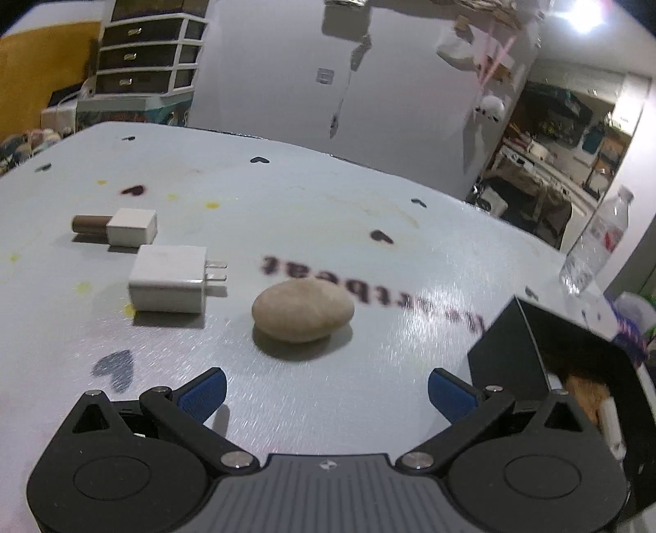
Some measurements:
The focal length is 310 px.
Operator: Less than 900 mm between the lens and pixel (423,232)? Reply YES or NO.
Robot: YES
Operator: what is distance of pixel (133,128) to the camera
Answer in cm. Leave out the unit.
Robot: 42.4
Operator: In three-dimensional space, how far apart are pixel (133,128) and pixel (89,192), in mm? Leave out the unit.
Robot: 276
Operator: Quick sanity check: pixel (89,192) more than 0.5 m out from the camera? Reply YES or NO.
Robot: NO
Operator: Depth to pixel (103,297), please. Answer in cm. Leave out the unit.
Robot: 17.4
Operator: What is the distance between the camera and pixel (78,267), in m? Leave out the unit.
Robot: 0.183
